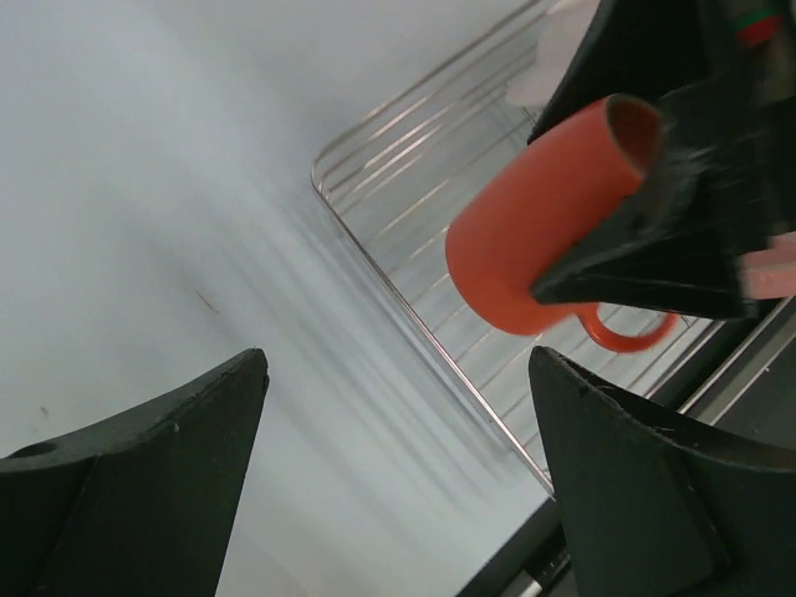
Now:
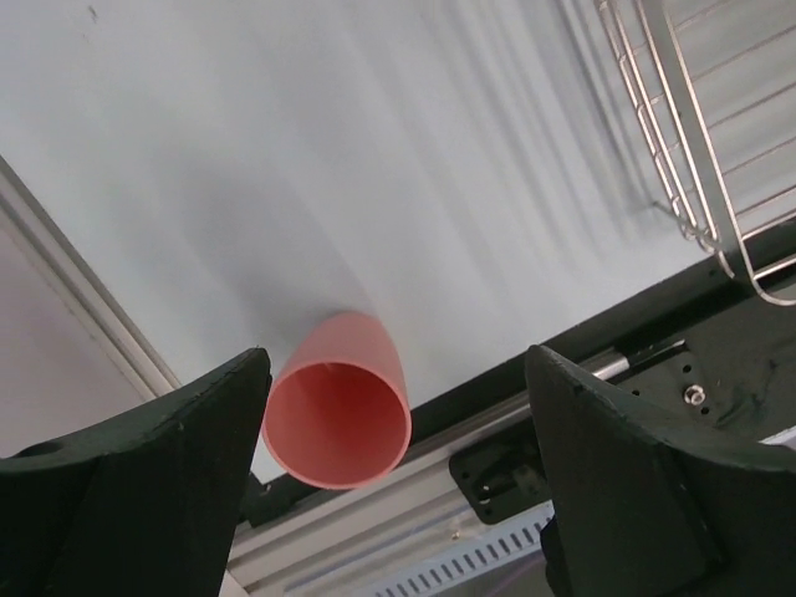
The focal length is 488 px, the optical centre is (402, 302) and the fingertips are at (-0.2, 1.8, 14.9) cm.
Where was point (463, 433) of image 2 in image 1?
out of view
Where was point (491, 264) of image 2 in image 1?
[402, 529]
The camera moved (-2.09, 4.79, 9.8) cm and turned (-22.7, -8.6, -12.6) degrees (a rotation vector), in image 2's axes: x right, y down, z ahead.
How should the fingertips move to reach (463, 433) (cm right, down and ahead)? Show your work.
Same point in image 1: out of view, so can't triangulate
Depth ~ 36.9 cm
Right of the camera = (x - centre x) * depth / focal length = (463 - 402) * 36.9 / 488 = 4.6 cm
Down from the camera = (y - centre y) * depth / focal length = (433 - 302) * 36.9 / 488 = 9.9 cm
Offset = (right, down, depth) - fingertips = (4.6, 9.9, 36.9) - (-0.2, 1.8, 14.9) = (4.8, 8.1, 22.0) cm
Would the fingertips close on that exact spot? no
